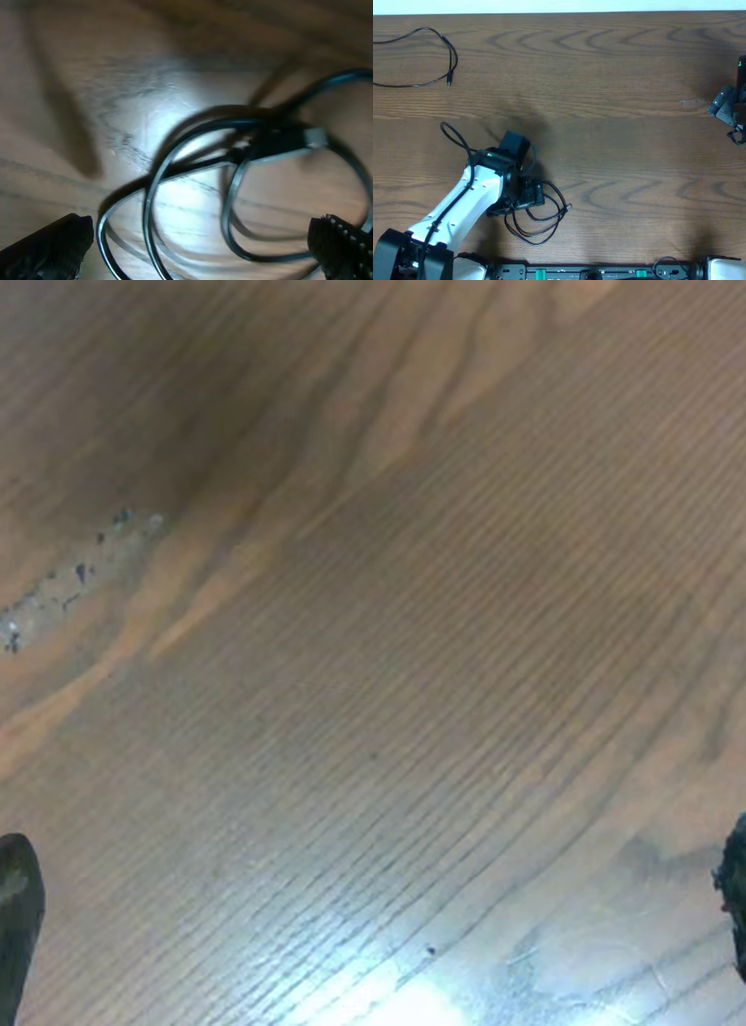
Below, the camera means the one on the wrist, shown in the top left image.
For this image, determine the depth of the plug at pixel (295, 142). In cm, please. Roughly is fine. approx. 9 cm
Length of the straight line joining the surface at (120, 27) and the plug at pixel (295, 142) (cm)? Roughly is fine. approx. 7 cm
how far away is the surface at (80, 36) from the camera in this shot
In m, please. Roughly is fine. approx. 0.08 m
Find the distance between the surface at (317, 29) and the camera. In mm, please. approx. 77 mm
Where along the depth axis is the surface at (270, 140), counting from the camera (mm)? approx. 97 mm
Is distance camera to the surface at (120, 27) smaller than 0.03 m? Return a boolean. false
